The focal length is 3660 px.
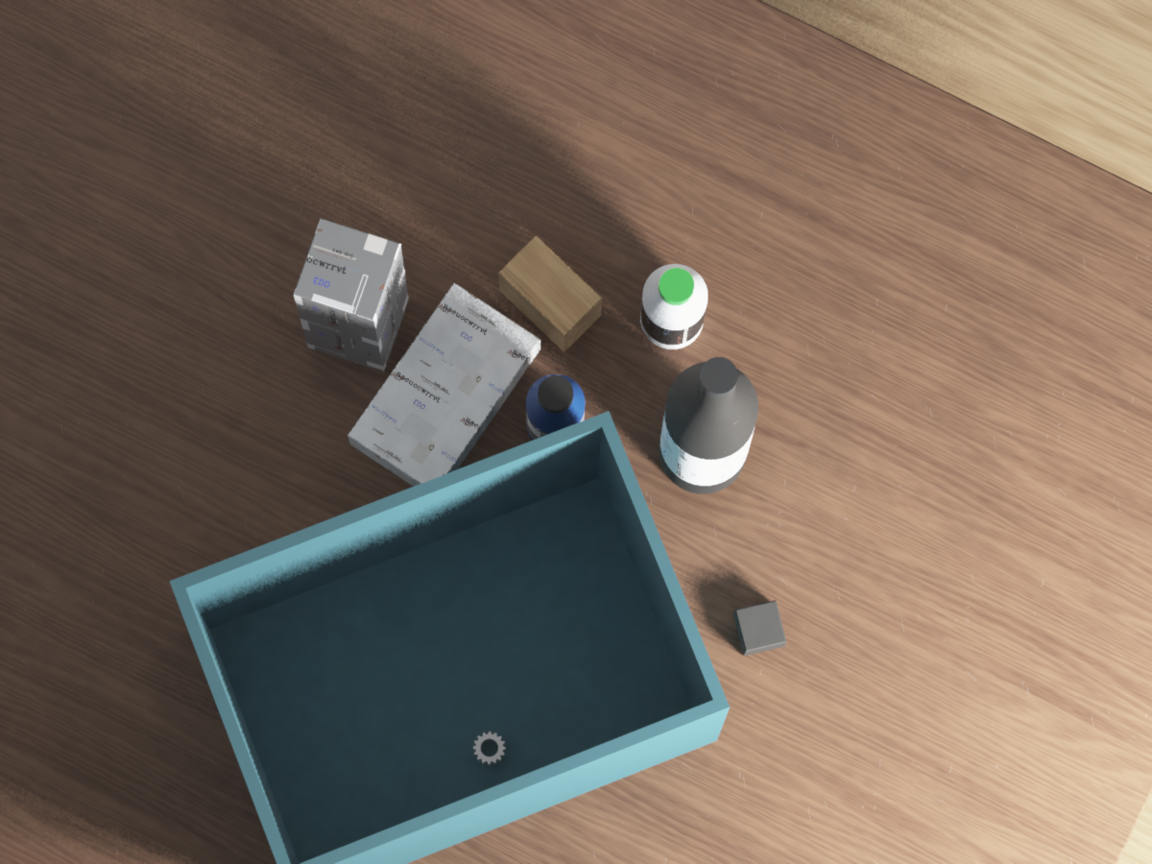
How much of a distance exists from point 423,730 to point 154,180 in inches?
21.44

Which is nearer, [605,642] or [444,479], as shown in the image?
[444,479]

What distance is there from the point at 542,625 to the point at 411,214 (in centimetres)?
38.5

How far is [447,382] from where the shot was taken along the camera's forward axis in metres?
3.16

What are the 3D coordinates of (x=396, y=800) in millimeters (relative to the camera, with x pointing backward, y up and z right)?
(-3119, -314, -154)

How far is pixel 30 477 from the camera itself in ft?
10.42

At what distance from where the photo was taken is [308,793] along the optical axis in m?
3.12

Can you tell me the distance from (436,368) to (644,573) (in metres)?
0.26

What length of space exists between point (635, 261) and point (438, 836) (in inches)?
21.86

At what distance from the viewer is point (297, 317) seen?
3.21m

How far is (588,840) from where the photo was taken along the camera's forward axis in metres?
3.12

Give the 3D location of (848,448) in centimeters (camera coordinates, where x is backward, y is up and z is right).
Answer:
(-318.8, -1.5, 23.7)

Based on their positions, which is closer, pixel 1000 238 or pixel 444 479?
pixel 444 479

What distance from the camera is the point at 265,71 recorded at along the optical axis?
10.674ft

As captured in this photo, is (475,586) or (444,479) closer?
(444,479)

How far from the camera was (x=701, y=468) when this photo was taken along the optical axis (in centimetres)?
306.7

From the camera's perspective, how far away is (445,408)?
315.2cm
